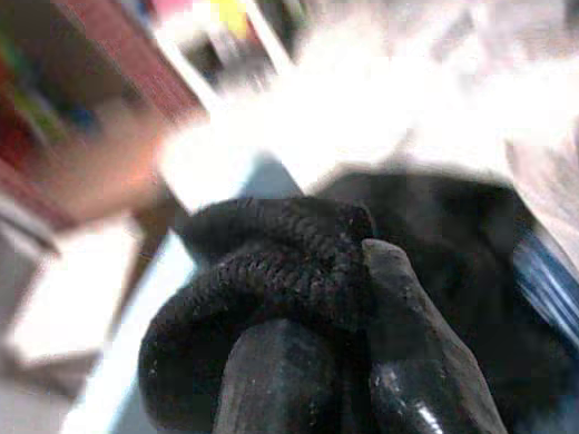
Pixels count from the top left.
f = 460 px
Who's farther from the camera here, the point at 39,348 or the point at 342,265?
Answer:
point at 39,348
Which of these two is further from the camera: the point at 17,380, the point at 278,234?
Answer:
point at 17,380
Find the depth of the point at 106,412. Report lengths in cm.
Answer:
39.2
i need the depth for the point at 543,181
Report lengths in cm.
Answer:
100.4
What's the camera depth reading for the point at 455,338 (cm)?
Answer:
6.3
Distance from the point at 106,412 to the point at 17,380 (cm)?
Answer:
57.7
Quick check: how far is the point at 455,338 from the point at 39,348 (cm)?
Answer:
95.9
